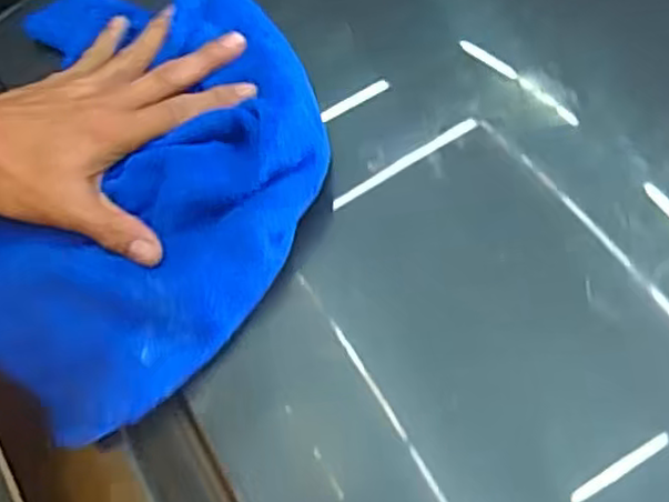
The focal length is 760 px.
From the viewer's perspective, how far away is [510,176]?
4.040ft

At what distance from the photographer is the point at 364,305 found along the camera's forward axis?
1378mm

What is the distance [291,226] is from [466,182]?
876 mm

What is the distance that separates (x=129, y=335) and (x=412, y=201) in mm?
926

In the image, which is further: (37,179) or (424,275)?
(424,275)

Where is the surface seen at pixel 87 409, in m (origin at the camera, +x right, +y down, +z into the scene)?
(-0.128, 0.082, 0.390)

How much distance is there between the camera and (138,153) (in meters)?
0.436

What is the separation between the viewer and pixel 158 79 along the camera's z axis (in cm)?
46.1

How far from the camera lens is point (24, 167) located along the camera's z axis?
1.394 ft

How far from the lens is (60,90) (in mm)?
456

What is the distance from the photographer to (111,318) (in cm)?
39.8

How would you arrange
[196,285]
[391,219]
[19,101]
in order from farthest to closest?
[391,219]
[19,101]
[196,285]

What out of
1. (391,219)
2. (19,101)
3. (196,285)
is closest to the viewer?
(196,285)

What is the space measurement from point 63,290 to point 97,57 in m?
0.164

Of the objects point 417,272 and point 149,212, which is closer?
point 149,212

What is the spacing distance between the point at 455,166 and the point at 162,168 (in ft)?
2.852

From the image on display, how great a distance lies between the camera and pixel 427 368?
4.351 feet

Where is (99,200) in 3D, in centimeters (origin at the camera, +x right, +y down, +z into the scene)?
(-13.3, -2.8, 42.9)

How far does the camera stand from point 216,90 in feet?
1.498

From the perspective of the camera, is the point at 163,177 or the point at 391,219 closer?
the point at 163,177

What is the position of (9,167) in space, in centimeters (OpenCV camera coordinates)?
(-18.2, -4.7, 42.3)

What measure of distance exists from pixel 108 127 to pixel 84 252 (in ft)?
0.254

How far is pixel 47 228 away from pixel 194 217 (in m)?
0.088
